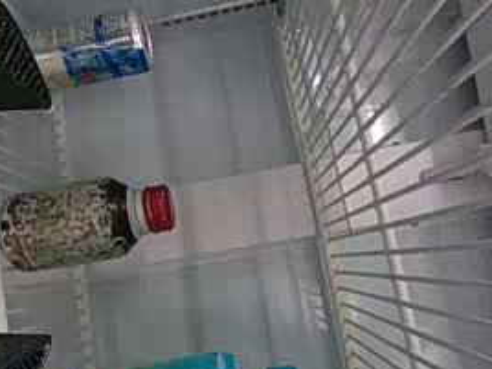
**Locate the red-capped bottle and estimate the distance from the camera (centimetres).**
(68, 224), 29 centimeters

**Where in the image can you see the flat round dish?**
Not found

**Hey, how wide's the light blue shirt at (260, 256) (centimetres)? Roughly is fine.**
No light blue shirt in view

